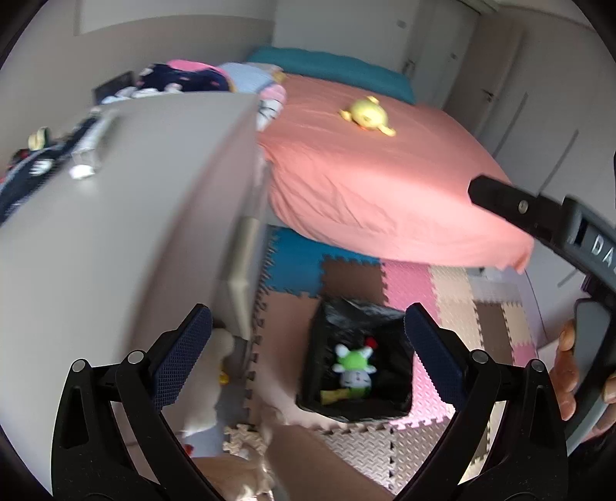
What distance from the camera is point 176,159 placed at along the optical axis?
7.92 inches

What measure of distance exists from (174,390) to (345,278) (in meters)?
0.973

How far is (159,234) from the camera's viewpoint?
14.7 centimetres

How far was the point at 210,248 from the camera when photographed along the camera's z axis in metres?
0.265

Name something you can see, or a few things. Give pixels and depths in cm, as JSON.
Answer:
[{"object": "foam floor mat", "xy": [424, 285], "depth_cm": 104.9}, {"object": "black bag-lined bin", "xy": [358, 370], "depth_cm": 70.4}, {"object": "bed", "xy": [385, 174], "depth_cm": 78.4}]

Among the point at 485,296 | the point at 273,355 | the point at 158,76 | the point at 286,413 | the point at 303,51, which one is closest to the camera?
the point at 158,76

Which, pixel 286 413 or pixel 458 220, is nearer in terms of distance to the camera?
pixel 286 413

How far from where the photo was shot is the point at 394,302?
971 millimetres

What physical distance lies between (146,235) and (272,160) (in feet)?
2.191

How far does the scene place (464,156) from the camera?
1078 mm

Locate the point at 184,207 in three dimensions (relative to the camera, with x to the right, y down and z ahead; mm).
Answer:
(-101, -32, 173)

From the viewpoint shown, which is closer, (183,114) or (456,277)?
(183,114)

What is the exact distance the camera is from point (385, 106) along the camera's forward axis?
4.268 feet

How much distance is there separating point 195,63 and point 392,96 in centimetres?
155.1

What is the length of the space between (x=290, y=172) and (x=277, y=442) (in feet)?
2.459

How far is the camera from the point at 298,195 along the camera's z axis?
2.737ft

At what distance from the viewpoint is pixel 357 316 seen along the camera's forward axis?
2.331ft

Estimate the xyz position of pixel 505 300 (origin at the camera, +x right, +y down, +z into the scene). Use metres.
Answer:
(1.221, 0.336, 1.080)
